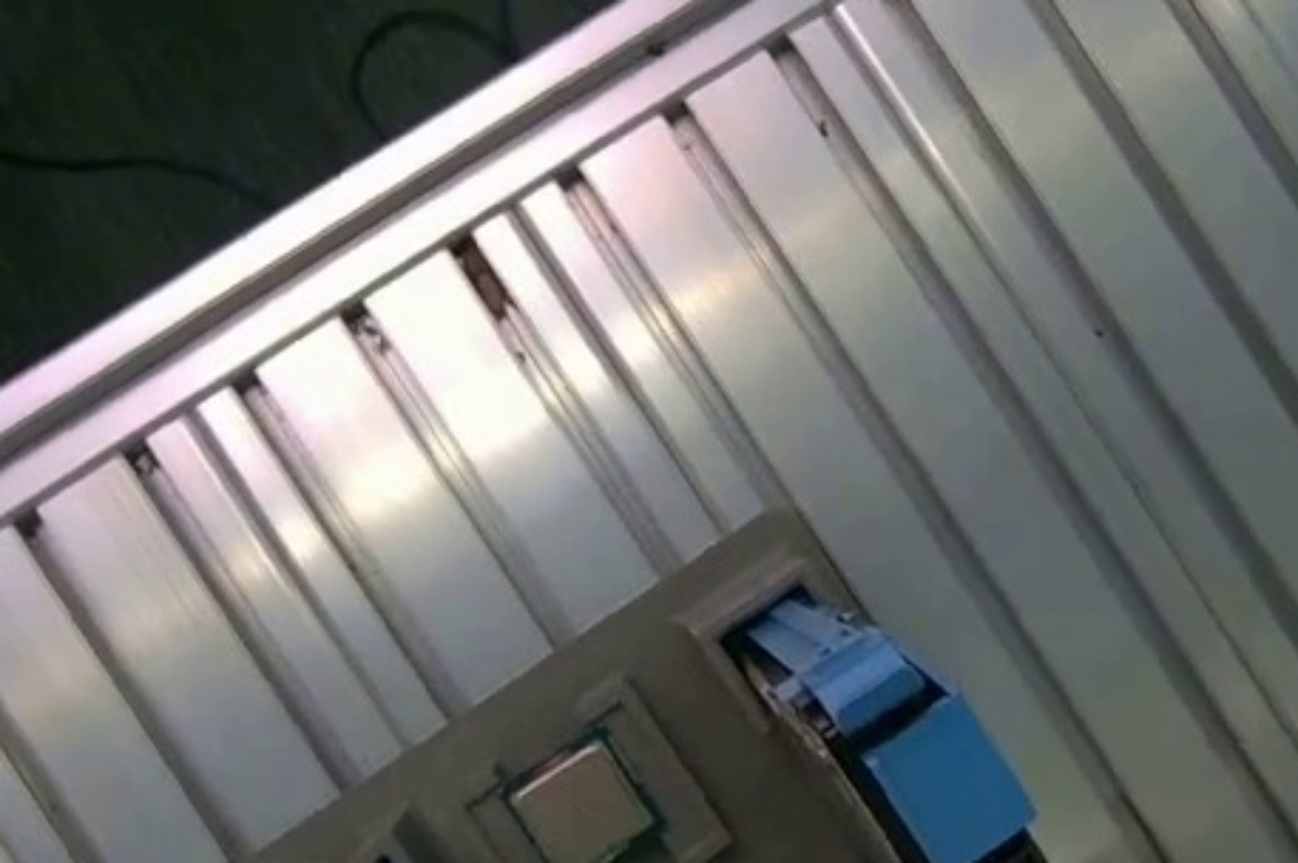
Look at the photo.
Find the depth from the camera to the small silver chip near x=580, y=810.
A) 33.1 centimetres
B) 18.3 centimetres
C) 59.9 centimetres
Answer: A
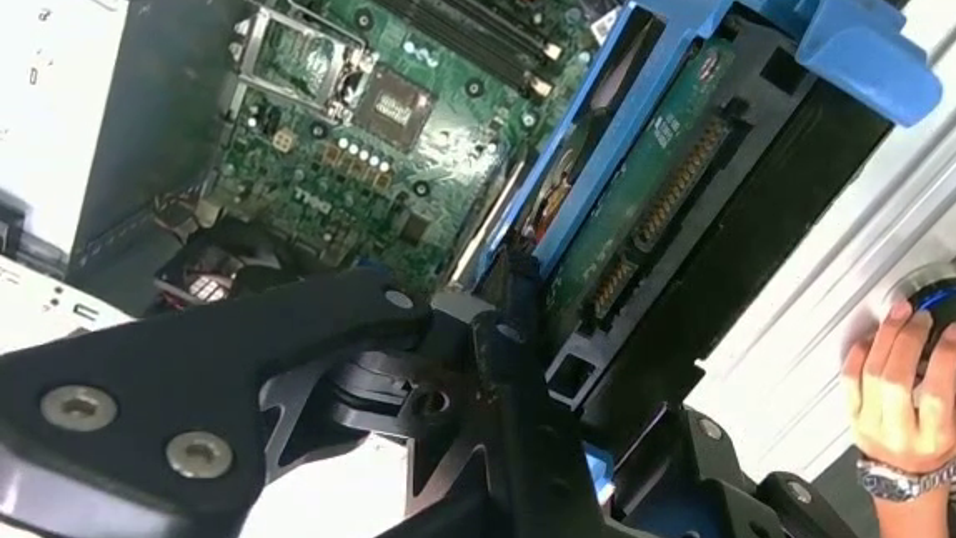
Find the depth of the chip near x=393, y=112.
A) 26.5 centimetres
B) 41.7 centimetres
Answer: B
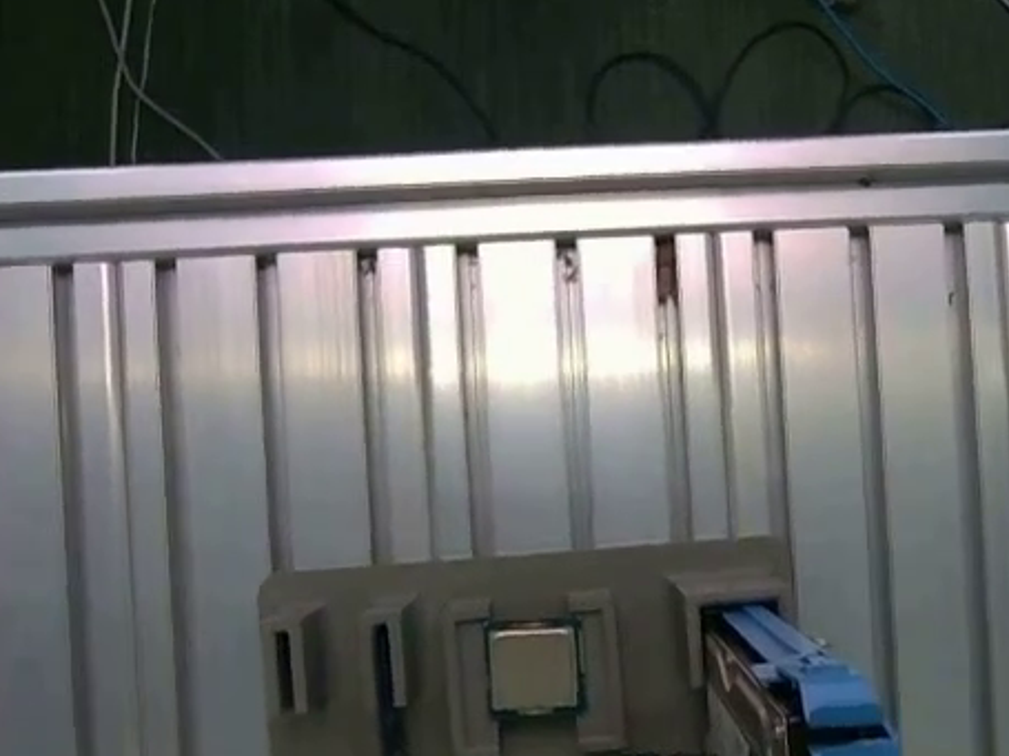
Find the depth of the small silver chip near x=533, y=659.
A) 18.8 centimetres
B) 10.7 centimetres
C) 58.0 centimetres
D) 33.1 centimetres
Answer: D
